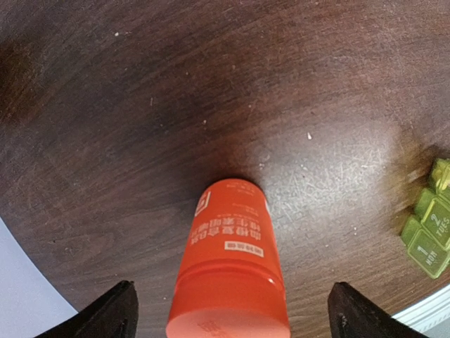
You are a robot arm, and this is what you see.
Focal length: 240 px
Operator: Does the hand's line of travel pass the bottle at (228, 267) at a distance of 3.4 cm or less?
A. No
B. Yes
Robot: B.
